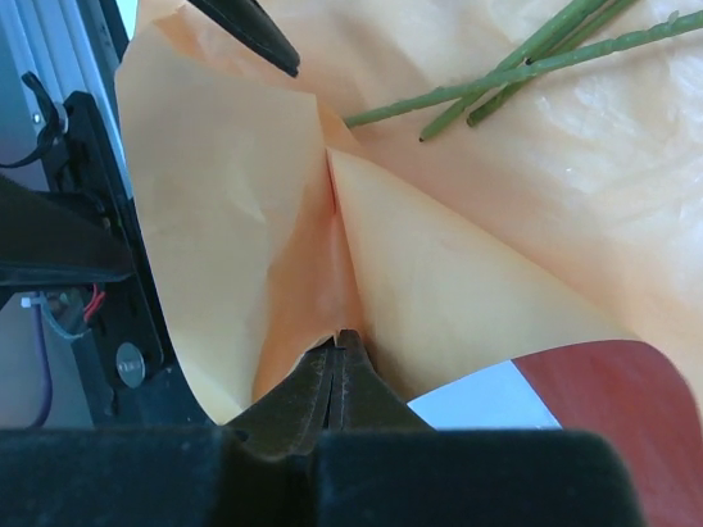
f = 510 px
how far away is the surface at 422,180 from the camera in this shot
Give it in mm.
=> Maybe 215 mm.
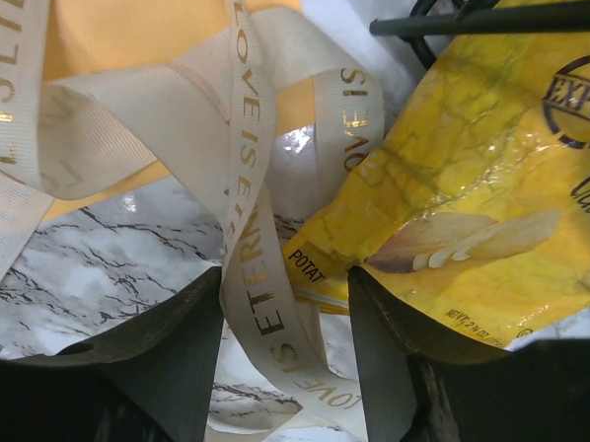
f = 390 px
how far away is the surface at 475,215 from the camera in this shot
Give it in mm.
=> Maybe 120 mm.
